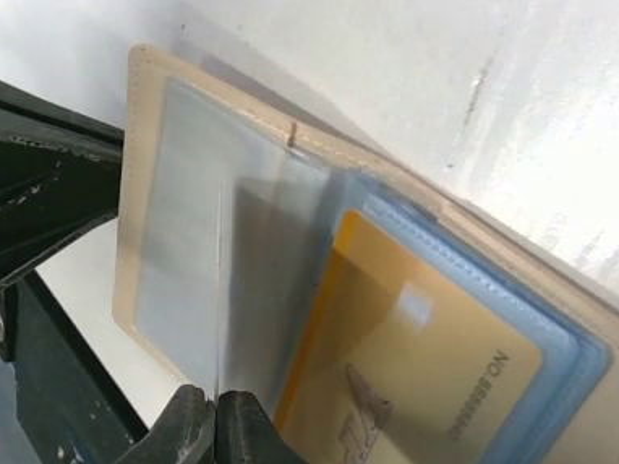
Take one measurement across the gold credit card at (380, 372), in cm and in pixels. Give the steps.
Physical size ≈ 5.3 cm
Edge pixels: (308, 320), (484, 448)
Size in the image = √((484 - 308)² + (448 - 320)²) = 218 px
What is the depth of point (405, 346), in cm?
13.9
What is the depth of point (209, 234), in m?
0.185
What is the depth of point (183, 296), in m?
0.204
